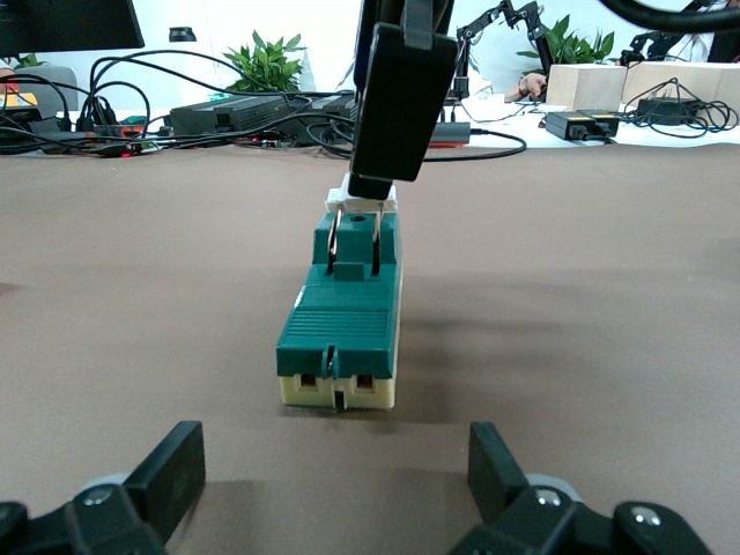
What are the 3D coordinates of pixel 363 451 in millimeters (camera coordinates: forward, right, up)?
(155, -3, -58)

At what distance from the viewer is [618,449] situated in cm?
15.1

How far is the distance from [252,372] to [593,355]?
0.151 meters

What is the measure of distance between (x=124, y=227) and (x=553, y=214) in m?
0.357

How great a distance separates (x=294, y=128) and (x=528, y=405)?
1.957 feet

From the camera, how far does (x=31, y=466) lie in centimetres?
15.3

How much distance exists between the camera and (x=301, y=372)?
0.165 meters

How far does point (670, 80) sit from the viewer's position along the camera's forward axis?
787 mm

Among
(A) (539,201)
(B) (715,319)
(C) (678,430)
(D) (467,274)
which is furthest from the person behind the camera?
(A) (539,201)

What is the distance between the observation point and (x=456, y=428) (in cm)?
16.2

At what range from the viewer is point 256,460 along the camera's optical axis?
15.2 cm

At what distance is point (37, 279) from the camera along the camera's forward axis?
11.38 inches

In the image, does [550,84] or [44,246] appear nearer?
[44,246]

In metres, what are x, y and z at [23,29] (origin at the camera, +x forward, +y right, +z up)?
(0.734, -0.575, 0.416)

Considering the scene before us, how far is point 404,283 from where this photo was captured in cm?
26.7

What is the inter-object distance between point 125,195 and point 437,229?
13.01 inches

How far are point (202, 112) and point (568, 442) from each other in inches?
28.94

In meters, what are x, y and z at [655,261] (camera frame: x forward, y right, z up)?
(0.280, 0.178, 0.013)

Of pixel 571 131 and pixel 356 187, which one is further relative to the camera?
pixel 571 131

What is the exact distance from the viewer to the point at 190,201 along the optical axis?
43.5 cm

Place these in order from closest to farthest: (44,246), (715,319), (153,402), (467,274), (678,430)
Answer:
(678,430) → (153,402) → (715,319) → (467,274) → (44,246)

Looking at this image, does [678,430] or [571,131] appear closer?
[678,430]

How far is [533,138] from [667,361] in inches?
21.96
